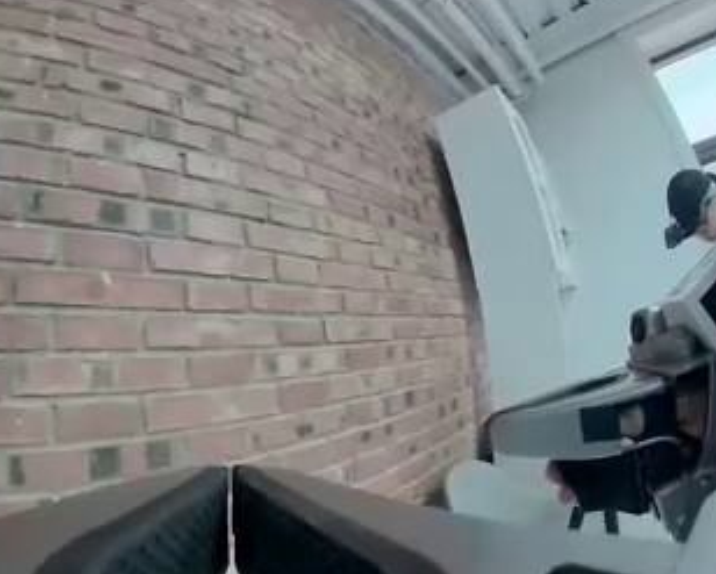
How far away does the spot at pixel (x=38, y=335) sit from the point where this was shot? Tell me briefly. The range from the camera to the spot at pixel (x=38, y=335) is 31 cm.
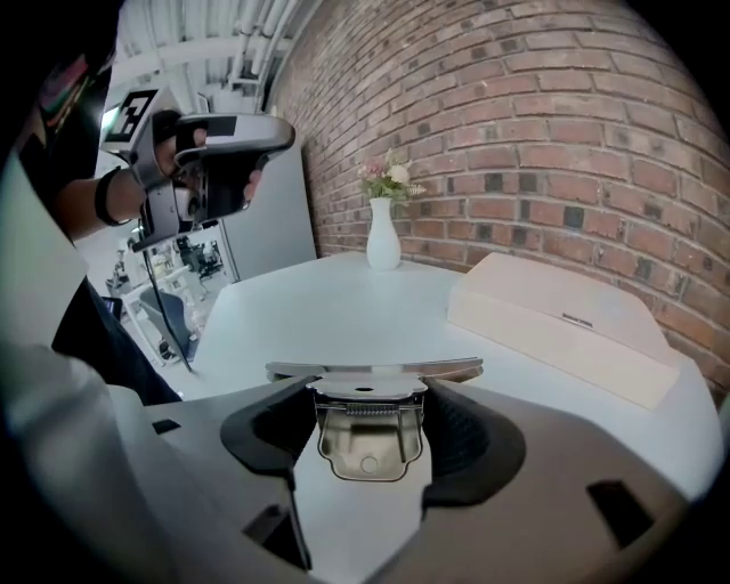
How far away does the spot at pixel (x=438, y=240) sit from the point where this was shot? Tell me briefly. The range from the camera to the spot at pixel (x=438, y=240) is 49 cm.
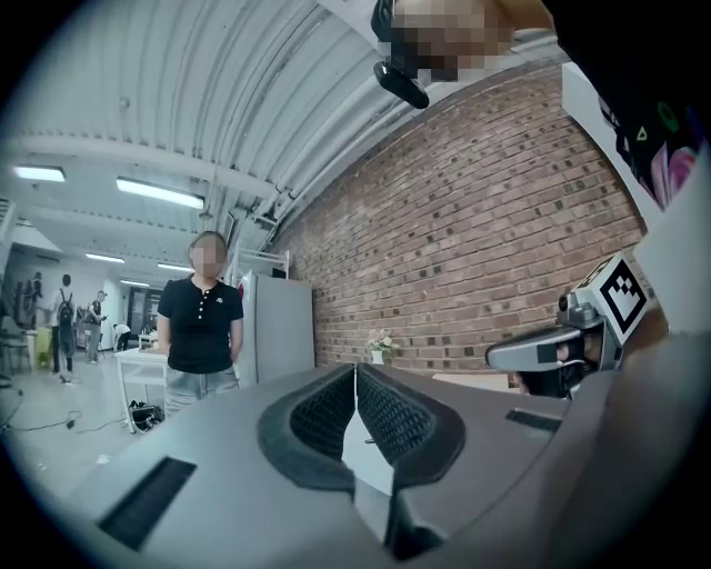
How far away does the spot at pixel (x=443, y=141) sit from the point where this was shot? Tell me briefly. The range from the camera to the spot at pixel (x=443, y=141) is 84 cm.
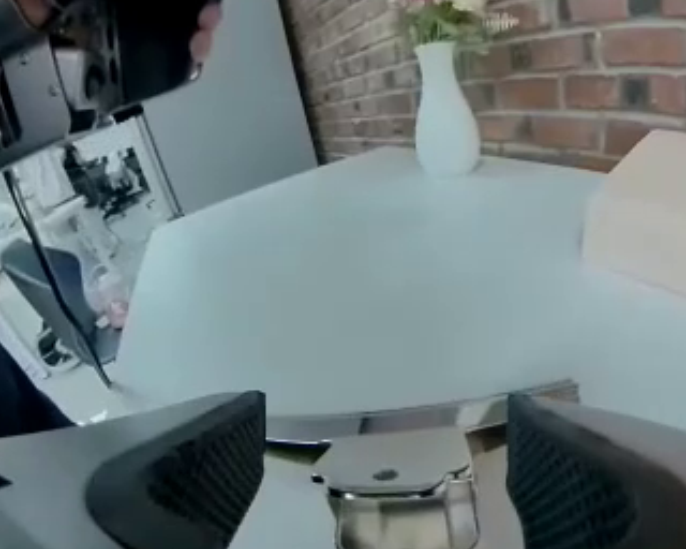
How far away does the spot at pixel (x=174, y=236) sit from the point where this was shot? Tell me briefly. The range from the camera to the spot at pixel (x=174, y=236) is 57 cm.
